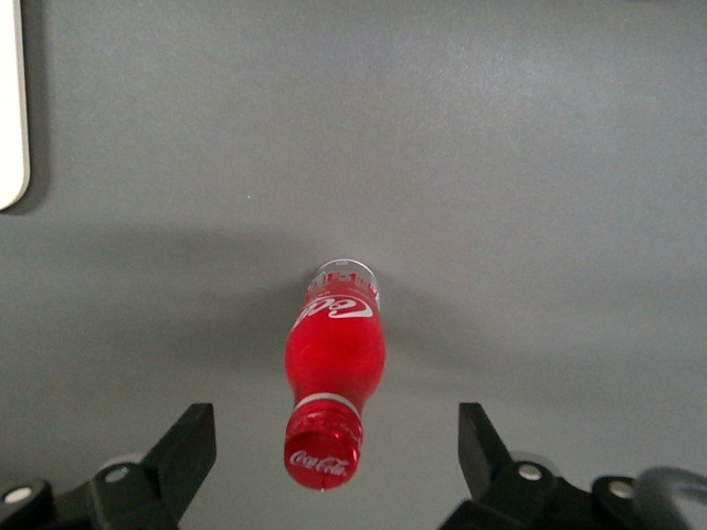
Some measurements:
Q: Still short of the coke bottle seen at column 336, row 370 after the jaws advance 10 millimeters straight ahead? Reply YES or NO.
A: YES.
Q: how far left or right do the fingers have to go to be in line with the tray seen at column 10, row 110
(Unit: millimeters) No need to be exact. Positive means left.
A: 227
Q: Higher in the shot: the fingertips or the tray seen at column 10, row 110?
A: The tray seen at column 10, row 110.
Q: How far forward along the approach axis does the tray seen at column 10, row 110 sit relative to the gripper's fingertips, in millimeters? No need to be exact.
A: 149
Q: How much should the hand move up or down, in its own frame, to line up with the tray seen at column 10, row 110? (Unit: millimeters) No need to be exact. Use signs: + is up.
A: 140
